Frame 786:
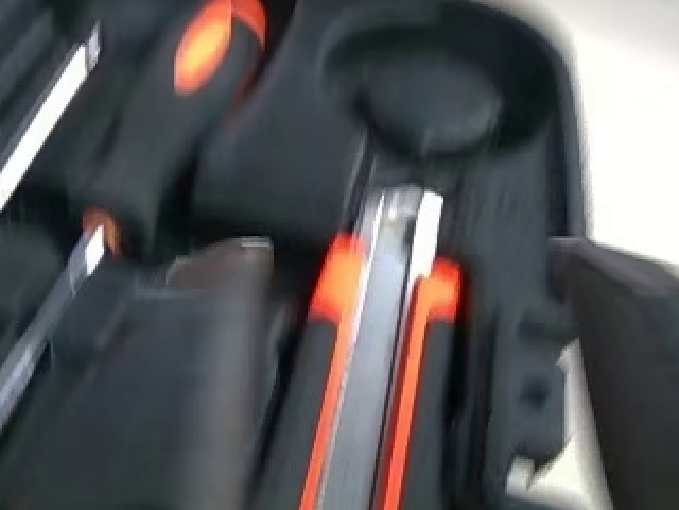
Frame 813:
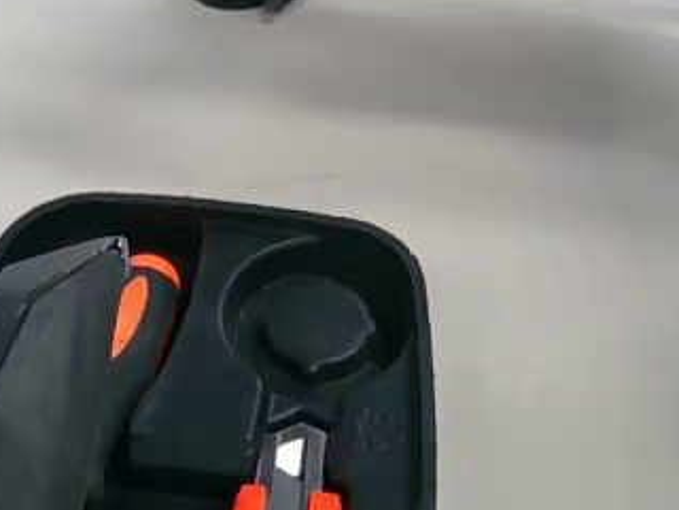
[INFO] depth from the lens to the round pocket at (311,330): 25.3 centimetres
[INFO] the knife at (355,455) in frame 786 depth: 14.2 centimetres
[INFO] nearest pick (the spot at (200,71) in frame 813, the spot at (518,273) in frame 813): the spot at (518,273) in frame 813
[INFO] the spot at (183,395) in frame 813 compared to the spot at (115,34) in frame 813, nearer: the spot at (183,395) in frame 813
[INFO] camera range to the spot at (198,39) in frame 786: 20.1 centimetres
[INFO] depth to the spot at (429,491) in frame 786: 14.2 centimetres
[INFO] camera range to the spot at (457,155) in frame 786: 19.3 centimetres
